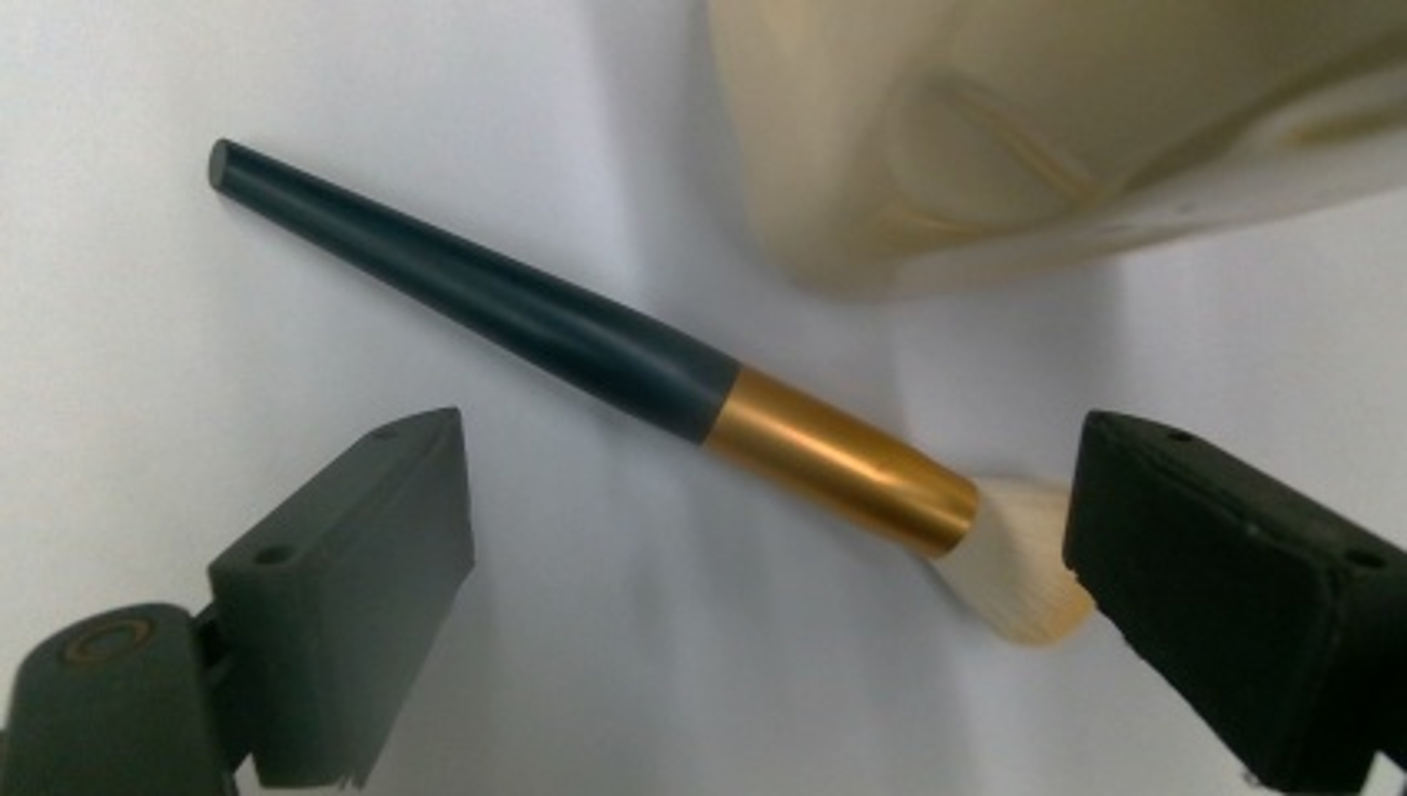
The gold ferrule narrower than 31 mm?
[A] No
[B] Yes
B
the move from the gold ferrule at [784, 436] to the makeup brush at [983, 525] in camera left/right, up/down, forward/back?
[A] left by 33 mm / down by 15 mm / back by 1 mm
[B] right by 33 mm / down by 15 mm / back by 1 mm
B
